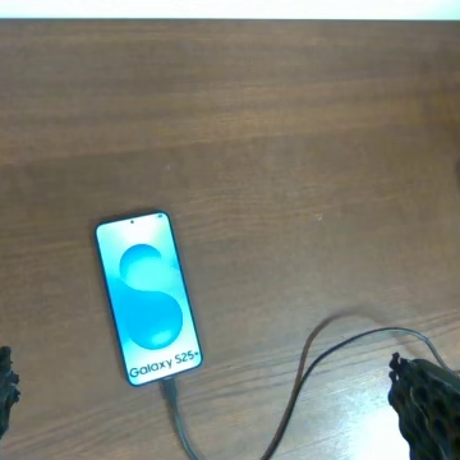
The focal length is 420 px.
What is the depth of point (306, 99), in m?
0.51
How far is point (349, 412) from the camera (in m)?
0.46
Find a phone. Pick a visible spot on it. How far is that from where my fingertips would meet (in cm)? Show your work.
Where the fingertips would meet: at (207, 378), depth ~ 9.5 cm
Phone: at (155, 326), depth ~ 40.2 cm
Ahead = object depth - fingertip depth = 40.2 - 9.5 = 30.7 cm
Right of the fingertips ~ -5.4 cm
Down from the fingertips ~ 5.9 cm
Total distance = sqrt(ahead**2 + right**2 + down**2) = sqrt(30.7**2 + (-5.4)**2 + 5.9**2) = 31.7 cm
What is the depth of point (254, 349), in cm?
43.7
